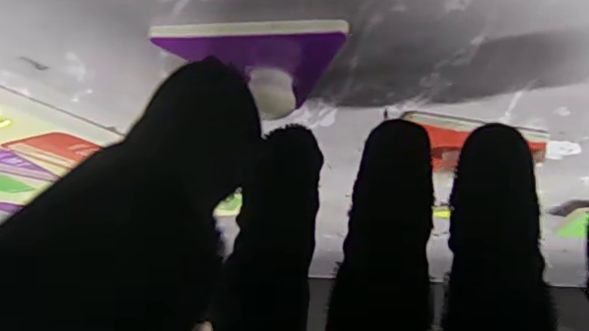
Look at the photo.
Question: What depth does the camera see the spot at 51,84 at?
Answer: 16.3 cm

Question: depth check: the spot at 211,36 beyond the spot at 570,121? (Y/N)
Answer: N

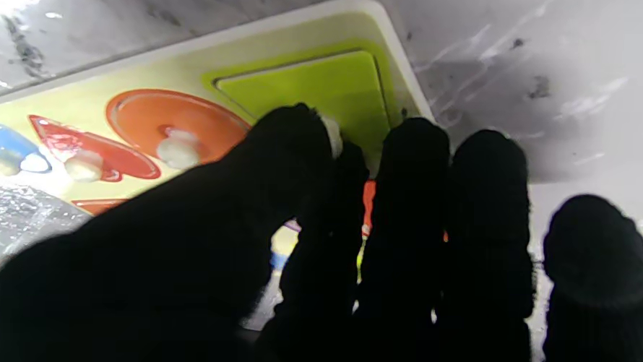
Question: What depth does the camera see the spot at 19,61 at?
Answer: 13.4 cm

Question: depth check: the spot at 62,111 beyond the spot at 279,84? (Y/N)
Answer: Y

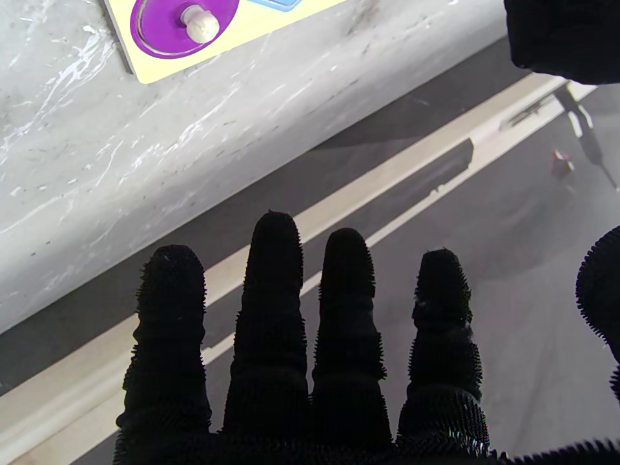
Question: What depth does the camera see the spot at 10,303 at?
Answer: 34.4 cm

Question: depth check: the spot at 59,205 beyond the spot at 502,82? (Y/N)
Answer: N

